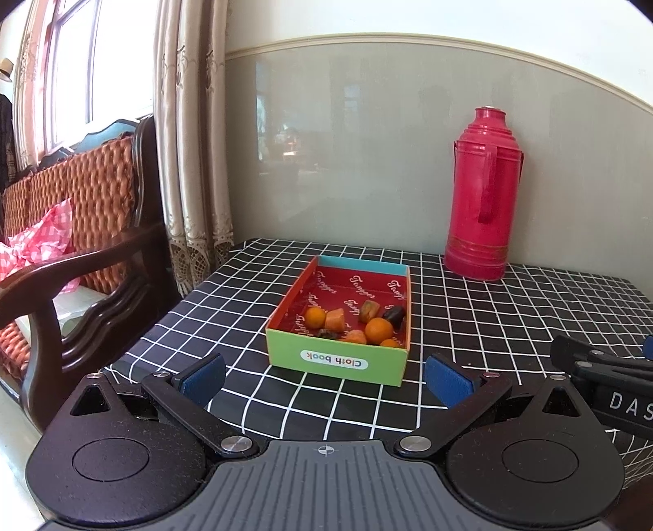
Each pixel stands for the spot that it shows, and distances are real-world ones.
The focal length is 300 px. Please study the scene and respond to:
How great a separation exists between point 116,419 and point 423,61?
78.5 cm

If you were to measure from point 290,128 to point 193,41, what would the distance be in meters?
0.349

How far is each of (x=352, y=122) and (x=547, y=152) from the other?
0.491 meters

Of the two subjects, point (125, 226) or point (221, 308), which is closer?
point (221, 308)

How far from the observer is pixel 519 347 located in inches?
14.98

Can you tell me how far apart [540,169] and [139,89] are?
1.314 metres

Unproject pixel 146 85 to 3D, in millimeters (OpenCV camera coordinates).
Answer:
(-651, -714, 792)

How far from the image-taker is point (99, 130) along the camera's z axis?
0.752 meters

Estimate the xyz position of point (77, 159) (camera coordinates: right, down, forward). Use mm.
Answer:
(-889, -438, 753)

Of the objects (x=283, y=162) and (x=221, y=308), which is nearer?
(x=221, y=308)

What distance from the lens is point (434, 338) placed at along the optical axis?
41.5 centimetres

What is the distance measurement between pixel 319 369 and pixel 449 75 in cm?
67.8

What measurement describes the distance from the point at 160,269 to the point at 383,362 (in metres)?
0.719

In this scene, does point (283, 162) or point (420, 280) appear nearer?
point (420, 280)

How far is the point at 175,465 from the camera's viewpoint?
4.9 centimetres

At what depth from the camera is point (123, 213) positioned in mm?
711

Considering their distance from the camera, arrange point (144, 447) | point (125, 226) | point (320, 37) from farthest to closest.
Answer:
point (125, 226) > point (320, 37) > point (144, 447)

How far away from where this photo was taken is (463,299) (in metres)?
0.514

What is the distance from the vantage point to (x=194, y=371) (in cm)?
10.2

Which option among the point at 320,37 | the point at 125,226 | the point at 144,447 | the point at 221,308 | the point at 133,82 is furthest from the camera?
the point at 133,82

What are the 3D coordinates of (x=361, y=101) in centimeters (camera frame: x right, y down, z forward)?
(8.5, -42.4, 62.8)

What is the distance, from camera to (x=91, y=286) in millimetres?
784

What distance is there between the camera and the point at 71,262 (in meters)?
0.462
